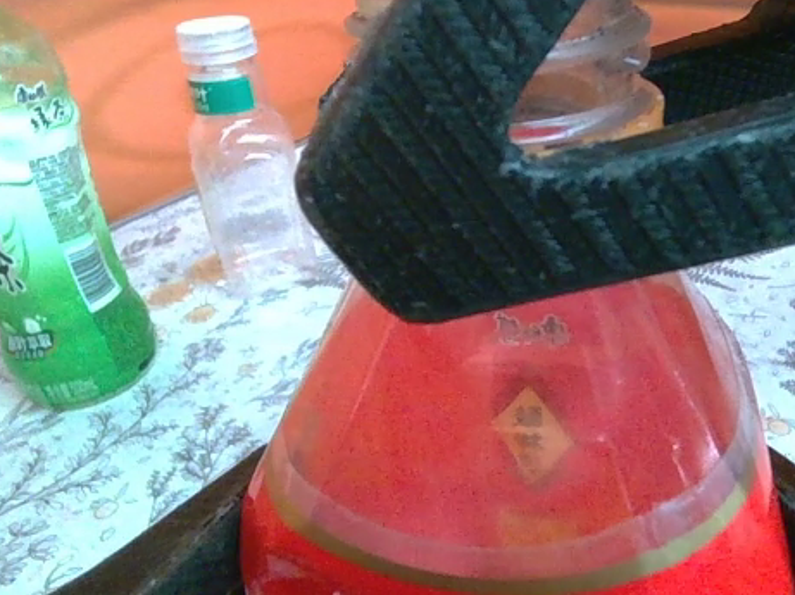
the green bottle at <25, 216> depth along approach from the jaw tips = 19.2 cm.
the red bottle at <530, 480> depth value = 6.5 cm.
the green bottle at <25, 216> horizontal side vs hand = Left.
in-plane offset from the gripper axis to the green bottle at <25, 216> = 21.0 cm left and 4.5 cm down.
